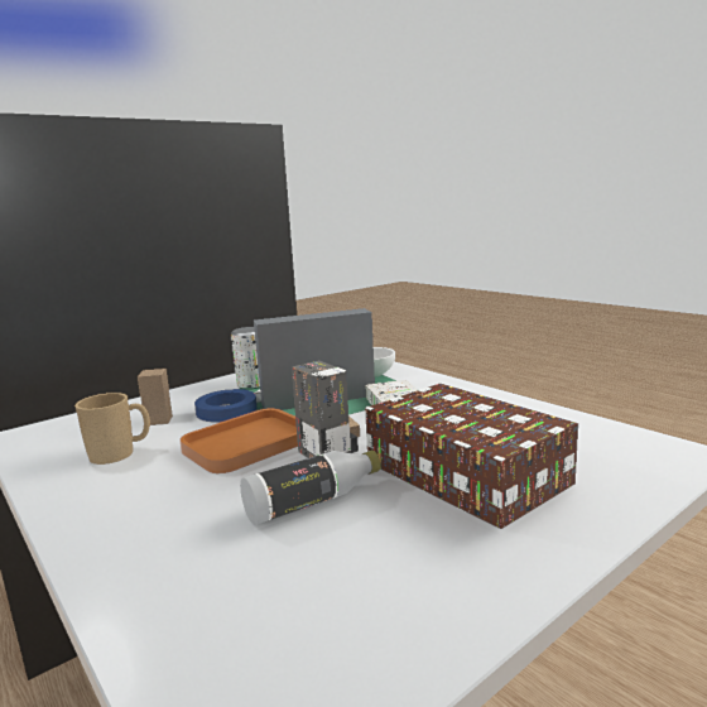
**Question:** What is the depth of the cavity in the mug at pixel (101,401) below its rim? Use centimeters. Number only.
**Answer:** 9.0

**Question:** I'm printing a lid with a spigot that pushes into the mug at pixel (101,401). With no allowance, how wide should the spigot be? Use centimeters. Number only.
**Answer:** 6.8

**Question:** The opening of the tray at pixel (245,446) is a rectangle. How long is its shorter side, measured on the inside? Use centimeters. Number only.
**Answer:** 12.7

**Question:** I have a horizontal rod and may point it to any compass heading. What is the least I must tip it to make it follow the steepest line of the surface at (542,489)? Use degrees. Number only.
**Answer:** 90

